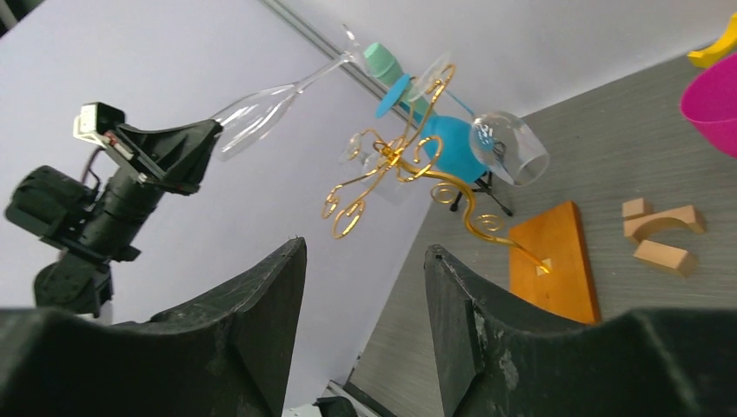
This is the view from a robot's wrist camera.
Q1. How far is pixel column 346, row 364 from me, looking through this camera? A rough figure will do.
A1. About 36 inches.

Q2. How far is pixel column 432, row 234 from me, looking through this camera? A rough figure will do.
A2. About 36 inches.

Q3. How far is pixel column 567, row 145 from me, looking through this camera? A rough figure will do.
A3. About 28 inches.

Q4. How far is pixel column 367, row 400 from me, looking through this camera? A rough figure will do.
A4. About 30 inches.

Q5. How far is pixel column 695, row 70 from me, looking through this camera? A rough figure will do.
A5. About 22 inches.

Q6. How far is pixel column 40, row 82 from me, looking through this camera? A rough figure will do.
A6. About 27 inches.

